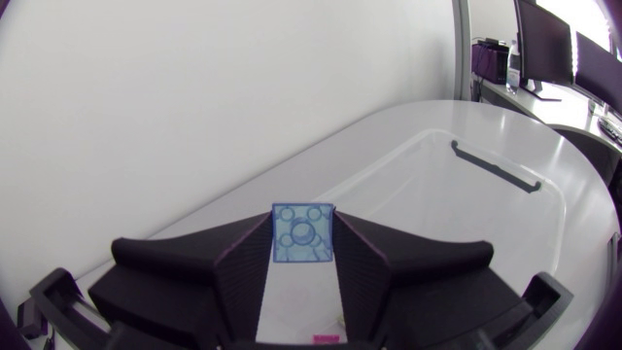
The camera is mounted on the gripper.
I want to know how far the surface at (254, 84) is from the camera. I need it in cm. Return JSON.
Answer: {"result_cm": 45.5}
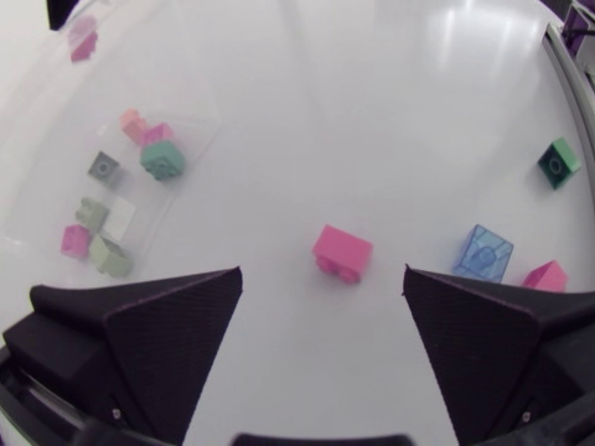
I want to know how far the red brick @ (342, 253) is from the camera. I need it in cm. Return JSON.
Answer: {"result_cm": 16.1}
